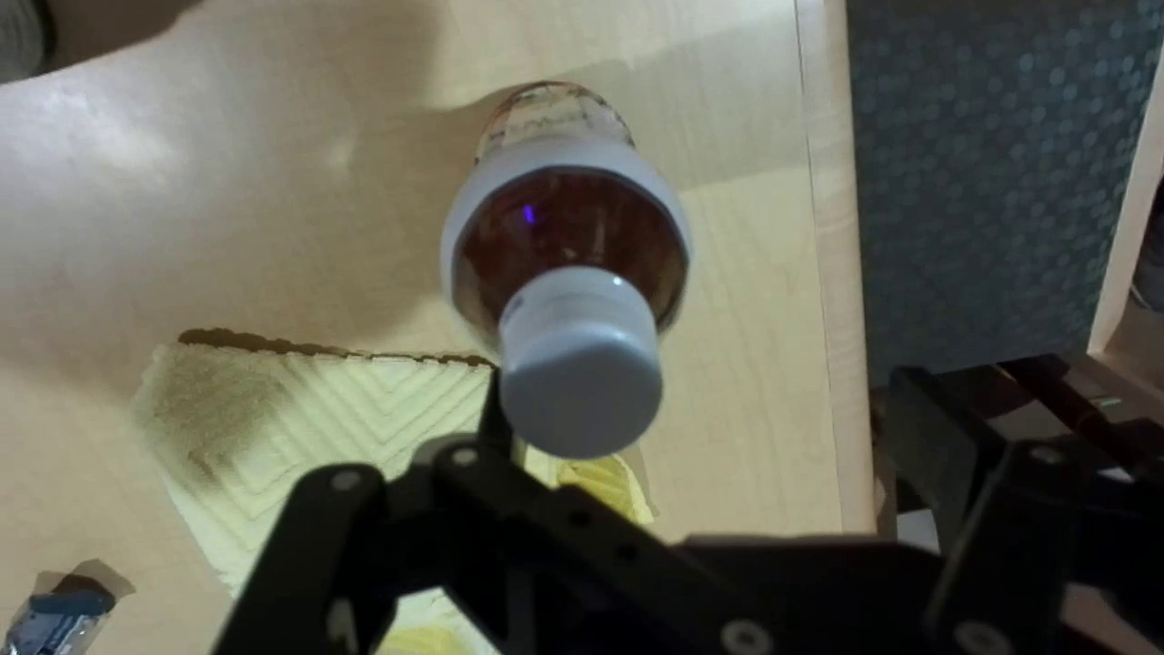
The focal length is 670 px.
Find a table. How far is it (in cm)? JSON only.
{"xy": [747, 364], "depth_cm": 36.9}
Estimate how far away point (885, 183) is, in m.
0.64
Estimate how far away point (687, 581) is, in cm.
7.8
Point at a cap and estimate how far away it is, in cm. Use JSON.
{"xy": [583, 387], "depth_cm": 13.2}
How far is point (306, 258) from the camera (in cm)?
32.8
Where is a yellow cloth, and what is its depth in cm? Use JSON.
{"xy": [308, 427], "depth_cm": 33.6}
